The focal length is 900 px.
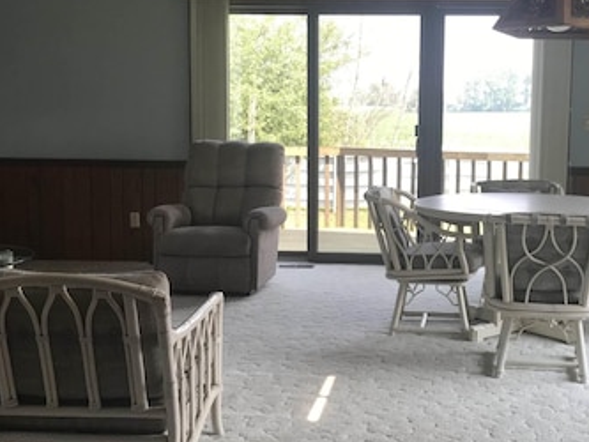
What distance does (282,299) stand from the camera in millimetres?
5564

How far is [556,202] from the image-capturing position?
454 centimetres

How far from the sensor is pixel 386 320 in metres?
5.00

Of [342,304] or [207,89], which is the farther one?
[207,89]

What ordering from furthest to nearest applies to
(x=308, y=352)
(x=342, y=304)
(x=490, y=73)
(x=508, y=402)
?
(x=490, y=73) > (x=342, y=304) > (x=308, y=352) > (x=508, y=402)

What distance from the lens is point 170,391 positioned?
2550 mm

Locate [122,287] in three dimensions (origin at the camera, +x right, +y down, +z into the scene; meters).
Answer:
(-0.44, 0.17, 2.42)

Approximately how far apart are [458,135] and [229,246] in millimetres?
2124

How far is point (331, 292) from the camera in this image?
5.77 metres

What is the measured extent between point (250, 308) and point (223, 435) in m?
2.05

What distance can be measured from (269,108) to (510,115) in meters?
1.80

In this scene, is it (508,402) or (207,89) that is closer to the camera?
(508,402)

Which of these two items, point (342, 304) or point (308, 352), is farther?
point (342, 304)

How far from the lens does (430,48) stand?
21.4ft

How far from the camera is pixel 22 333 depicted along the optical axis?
99.7 inches

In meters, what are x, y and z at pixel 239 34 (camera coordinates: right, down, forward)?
(-0.40, -1.39, 6.79)

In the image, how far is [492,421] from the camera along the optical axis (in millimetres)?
3381

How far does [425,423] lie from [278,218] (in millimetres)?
2538

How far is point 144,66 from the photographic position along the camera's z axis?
680 cm

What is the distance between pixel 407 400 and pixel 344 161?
11.2ft

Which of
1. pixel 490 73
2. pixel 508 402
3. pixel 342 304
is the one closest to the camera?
pixel 508 402

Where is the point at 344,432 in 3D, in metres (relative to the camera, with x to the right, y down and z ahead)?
(0.18, 0.77, 3.32)

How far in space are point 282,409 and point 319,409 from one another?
0.48 feet
